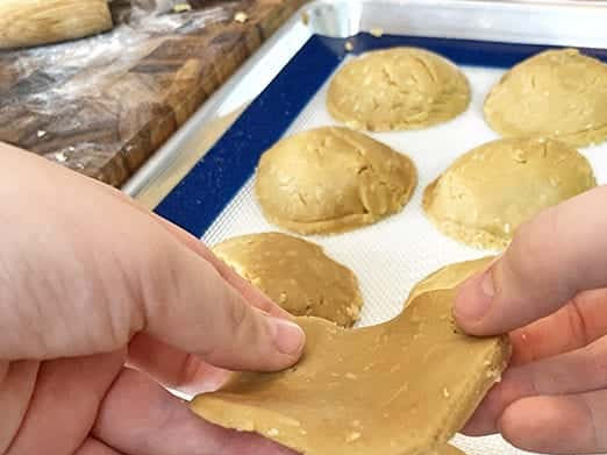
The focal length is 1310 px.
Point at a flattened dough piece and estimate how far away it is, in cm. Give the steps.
Position in the image: (366, 389)
Edges: (199, 414), (508, 356)
Apparent size = sqrt((508 - 199)**2 + (414 - 356)**2) = 314 px
Real size ~ 8.2 cm
Distance = focal length * real size / apparent size = 1310 * 8.2 / 314 = 34.2 cm
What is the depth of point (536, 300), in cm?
33.7
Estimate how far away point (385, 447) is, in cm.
31.7
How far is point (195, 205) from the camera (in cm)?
54.0
